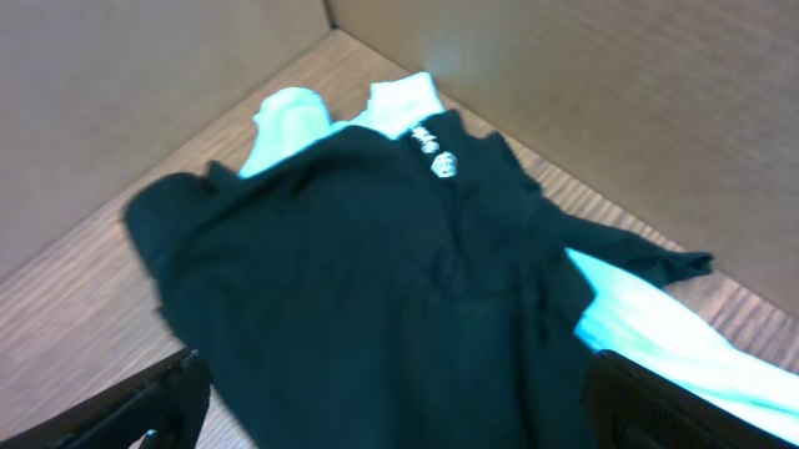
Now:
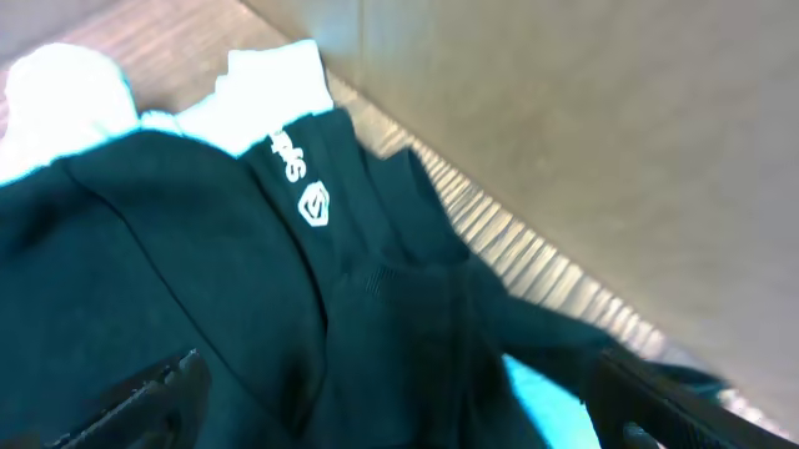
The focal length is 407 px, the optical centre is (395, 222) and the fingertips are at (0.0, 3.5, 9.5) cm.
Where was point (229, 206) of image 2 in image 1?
[398, 168]
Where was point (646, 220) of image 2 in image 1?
[653, 160]
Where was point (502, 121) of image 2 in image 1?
[554, 108]
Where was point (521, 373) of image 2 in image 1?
[576, 253]
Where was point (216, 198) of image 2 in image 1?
[391, 164]
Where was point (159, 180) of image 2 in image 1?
[363, 152]
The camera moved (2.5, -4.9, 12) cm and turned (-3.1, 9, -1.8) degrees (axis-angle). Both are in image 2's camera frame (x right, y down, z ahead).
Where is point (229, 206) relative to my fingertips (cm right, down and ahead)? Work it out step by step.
In image 1: (398, 168)
Lens distortion: small
Without the rotation = (398, 168) rotated by (3.1, -9, 1.8) degrees = (335, 144)
Parallax in x = 335 − 229 = 106 px
Pixels from centre = 335 − 395 = -60 px
Depth = (focal length × move right − pixels from centre × move ahead) / parallax = (407 × 2.5 − (-60) × 12) / 106 = (1017.5 − (-720)) / 106 = 1737.5 / 106 = 16.4 cm
Right of the camera = (x − centre x) × depth / focal length = (229 − 395) × 16.4 / 407 = -6.7 cm
Down from the camera = (y − centre y) × depth / focal length = (206 − 222) × 16.4 / 407 = -0.6 cm
From the fingertips = (right, down, depth) − fingertips = (-6.7, -0.6, 16.4) − (0.0, 3.5, 9.5) = (-6.7, -4.1, 6.9) cm
Would closing now pinch that exact spot? no
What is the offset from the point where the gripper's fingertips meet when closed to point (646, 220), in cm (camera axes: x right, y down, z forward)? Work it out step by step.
In image 1: (653, 160)
Lens distortion: small
Without the rotation = (653, 160) rotated by (3.1, -9, 1.8) degrees = (575, 150)
Parallax in x = 575 − 646 = -71 px
Pixels from centre = 575 − 395 = 180 px
Depth = (focal length × move right − pixels from centre × move ahead) / parallax = (407 × 2.5 − 180 × 12) / (-71) = (1017.5 − 2160) / (-71) = -1142.5 / (-71) = 16.1 cm
Right of the camera = (x − centre x) × depth / focal length = (646 − 395) × 16.1 / 407 = 9.9 cm
Down from the camera = (y − centre y) × depth / focal length = (220 − 222) × 16.1 / 407 = -0.1 cm
From the fingertips = (right, down, depth) − fingertips = (9.9, -0.1, 16.1) − (0.0, 3.5, 9.5) = (9.9, -3.6, 6.6) cm
Would closing now pinch that exact spot? no
